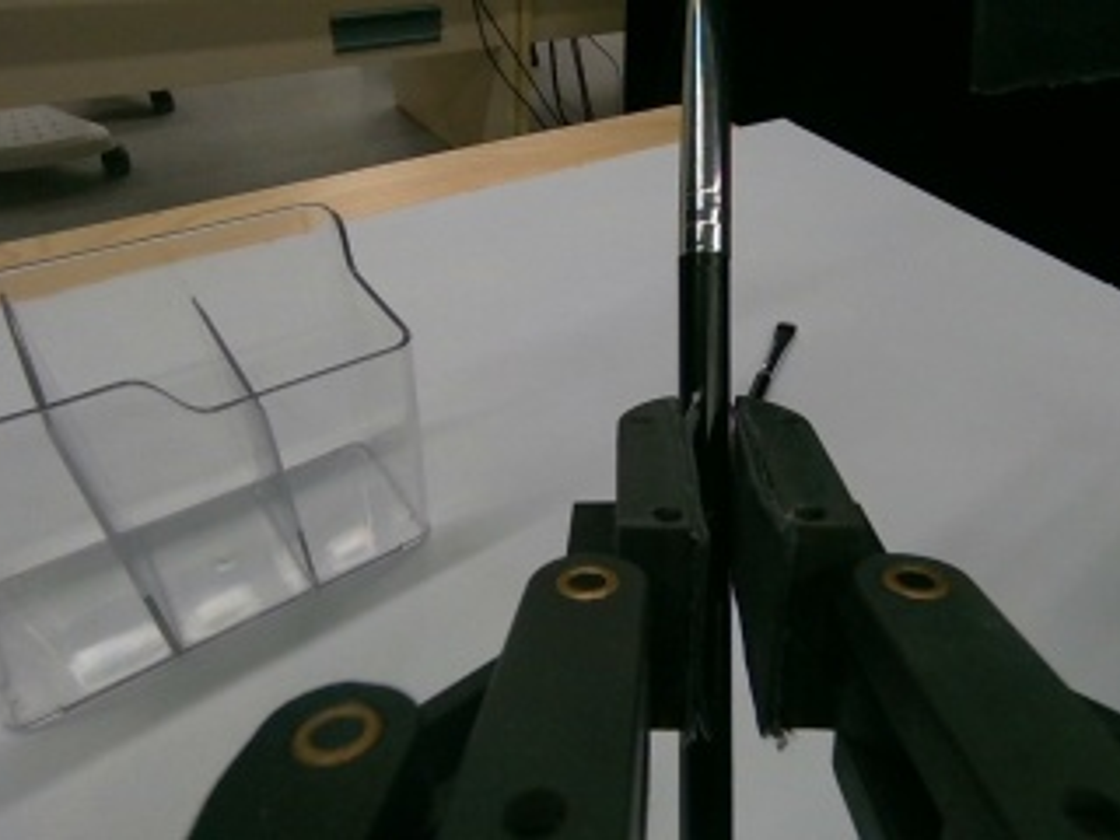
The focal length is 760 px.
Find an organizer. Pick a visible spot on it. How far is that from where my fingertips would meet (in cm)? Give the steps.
Where the fingertips would meet: at (696, 470), depth ≈ 11.4 cm
Organizer: at (159, 460), depth ≈ 18.1 cm
Ahead = object depth - fingertip depth = 18.1 - 11.4 = 6.7 cm
Right of the fingertips ≈ -12.3 cm
Down from the fingertips ≈ 0.2 cm
Straight-line distance = √(ahead² + right² + down²) = √(6.7² + (-12.3)² + 0.2²) = 14.0 cm
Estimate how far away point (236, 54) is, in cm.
126.5
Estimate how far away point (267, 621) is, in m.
0.237
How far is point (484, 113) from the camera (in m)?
1.728
